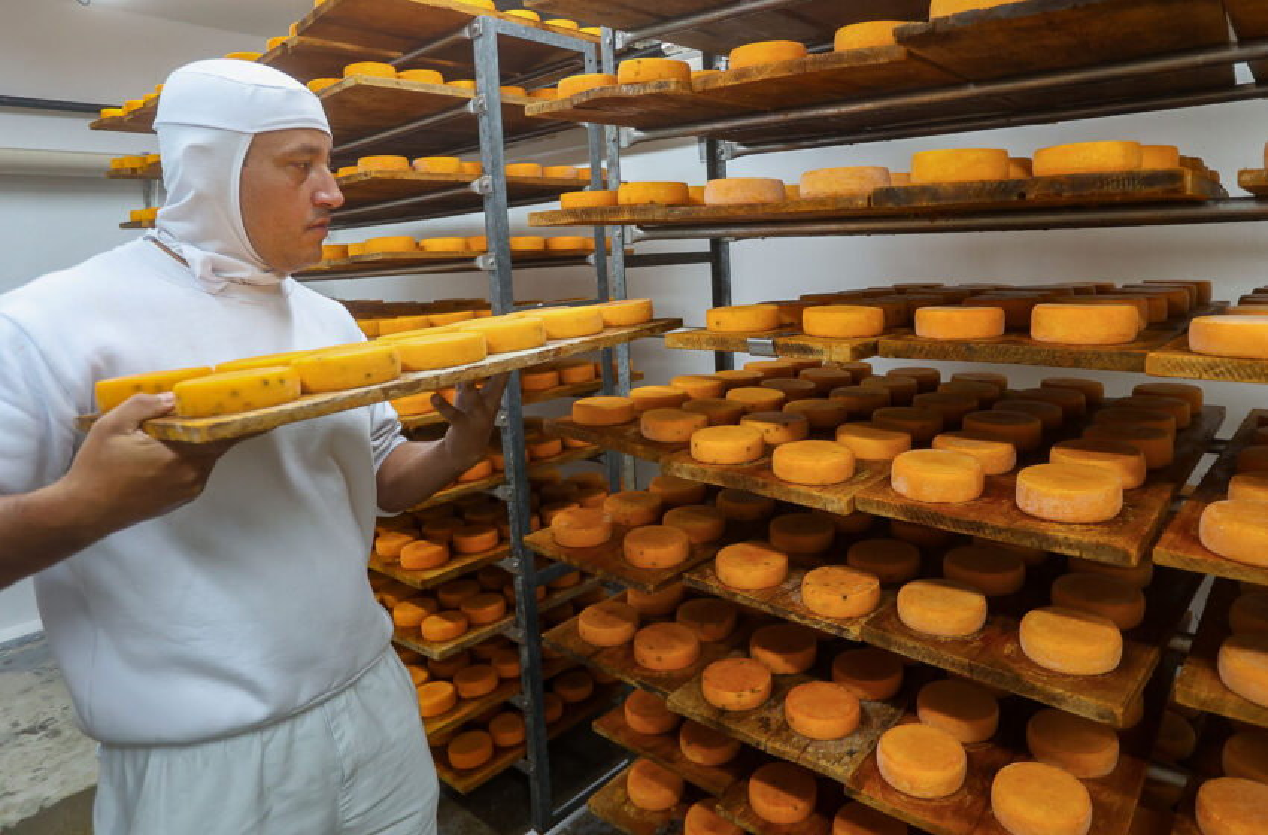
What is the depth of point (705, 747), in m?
1.928
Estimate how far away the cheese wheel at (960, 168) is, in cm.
139.3
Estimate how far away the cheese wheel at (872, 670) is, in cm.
175.6
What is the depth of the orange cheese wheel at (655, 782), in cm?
210.7
